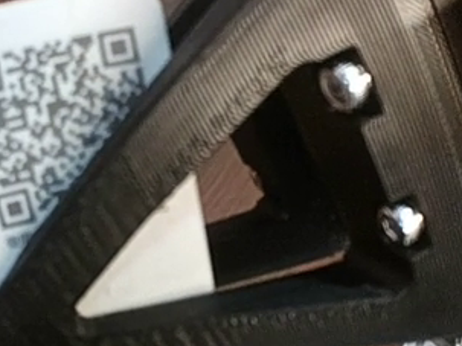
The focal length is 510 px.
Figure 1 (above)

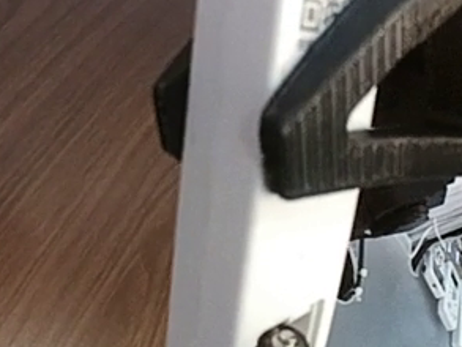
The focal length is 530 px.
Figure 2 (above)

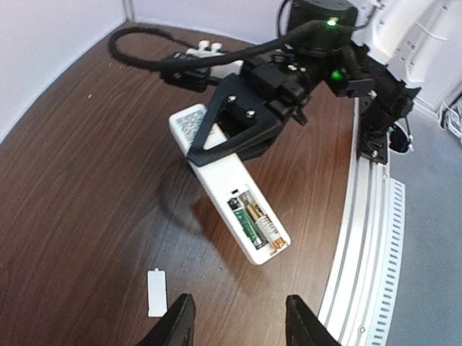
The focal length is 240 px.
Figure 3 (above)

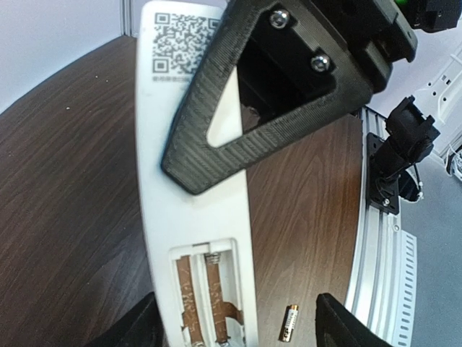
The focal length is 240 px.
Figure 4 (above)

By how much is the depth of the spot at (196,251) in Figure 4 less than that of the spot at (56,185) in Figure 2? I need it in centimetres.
23.1 cm.
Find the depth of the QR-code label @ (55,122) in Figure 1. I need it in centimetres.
Roughly 6.9 cm.
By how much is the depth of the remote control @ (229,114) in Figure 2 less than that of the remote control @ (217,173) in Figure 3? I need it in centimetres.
11.3 cm.
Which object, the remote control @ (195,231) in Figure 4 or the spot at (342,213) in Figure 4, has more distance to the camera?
The spot at (342,213) in Figure 4.
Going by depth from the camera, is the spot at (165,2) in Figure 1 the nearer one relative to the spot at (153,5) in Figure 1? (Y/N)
N.
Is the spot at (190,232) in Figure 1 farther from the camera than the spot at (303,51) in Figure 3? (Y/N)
N.
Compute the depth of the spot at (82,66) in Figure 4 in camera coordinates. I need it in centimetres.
Roughly 45.5 cm.
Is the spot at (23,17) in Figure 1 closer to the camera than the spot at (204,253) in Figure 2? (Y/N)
Y.
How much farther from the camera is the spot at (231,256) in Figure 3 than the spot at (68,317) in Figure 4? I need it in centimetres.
12.8 cm.
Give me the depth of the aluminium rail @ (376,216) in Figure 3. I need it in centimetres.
Roughly 36.3 cm.
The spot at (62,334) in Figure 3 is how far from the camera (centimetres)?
Roughly 23.5 cm.
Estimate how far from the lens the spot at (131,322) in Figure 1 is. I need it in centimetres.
Roughly 7.2 cm.
